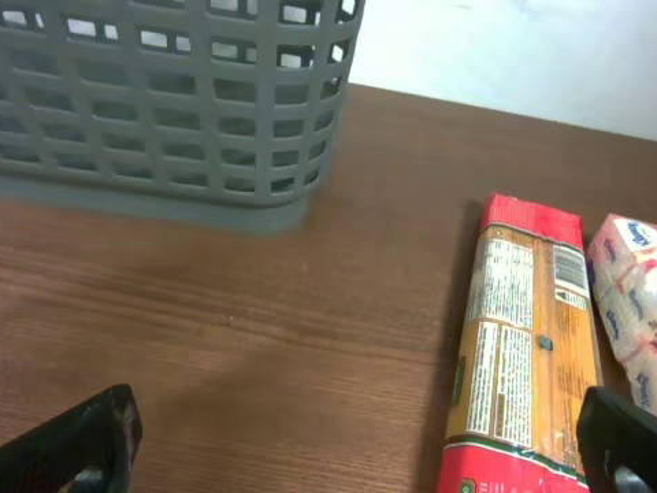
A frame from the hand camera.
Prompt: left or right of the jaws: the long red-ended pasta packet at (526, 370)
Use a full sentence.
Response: Relative to my fingers, the long red-ended pasta packet at (526, 370) is on my right.

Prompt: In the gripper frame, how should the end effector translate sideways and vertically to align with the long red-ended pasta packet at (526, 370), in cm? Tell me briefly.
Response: Move 9.3 cm to the right and 9.7 cm down.

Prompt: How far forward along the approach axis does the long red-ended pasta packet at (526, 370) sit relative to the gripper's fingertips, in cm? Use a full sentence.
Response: Counting only the direction the gripper points, the long red-ended pasta packet at (526, 370) is ahead of the jaw tips by 12.6 cm.

